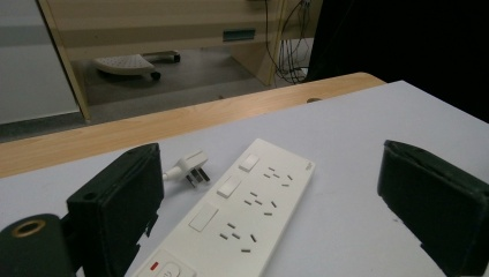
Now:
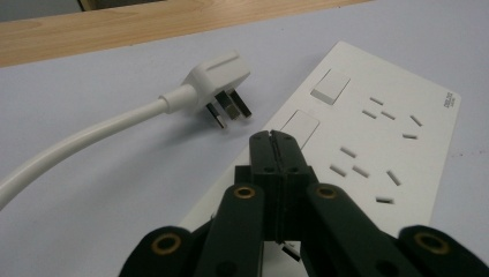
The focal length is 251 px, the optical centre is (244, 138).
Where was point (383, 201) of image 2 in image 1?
[267, 214]
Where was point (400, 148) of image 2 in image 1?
[279, 191]
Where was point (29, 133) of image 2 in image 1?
hidden
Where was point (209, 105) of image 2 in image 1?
[187, 176]
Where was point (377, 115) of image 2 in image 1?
[270, 176]
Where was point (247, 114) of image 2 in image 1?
[207, 180]
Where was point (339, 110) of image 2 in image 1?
[252, 174]
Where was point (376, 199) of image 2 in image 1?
[264, 213]
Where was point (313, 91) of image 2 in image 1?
[239, 166]
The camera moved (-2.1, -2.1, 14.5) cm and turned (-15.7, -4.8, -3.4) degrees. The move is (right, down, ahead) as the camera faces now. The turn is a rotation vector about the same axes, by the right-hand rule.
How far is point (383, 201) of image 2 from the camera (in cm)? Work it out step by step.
In image 1: (267, 214)
Lens distortion: small
With the camera's turn undone = (267, 214) rotated by (15.7, 4.8, 3.4) degrees = (285, 145)
Disparity in x = 285 − 383 = -98 px
Pixels from centre = 285 − 244 = 41 px
Depth = (focal length × move right − pixels from centre × move ahead) / disparity = (251 × (-2.1) − 41 × 14.5) / (-98) = (-527.1 − 594.5) / (-98) = -1121.6 / (-98) = 11.4 cm
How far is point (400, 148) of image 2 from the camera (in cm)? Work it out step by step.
In image 1: (279, 191)
Lens distortion: small
With the camera's turn undone = (279, 191) rotated by (15.7, 4.8, 3.4) degrees = (299, 124)
Disparity in x = 299 − 400 = -101 px
Pixels from centre = 299 − 244 = 55 px
Depth = (focal length × move right − pixels from centre × move ahead) / disparity = (251 × (-2.1) − 55 × 14.5) / (-101) = (-527.1 − 797.5) / (-101) = -1324.6 / (-101) = 13.1 cm
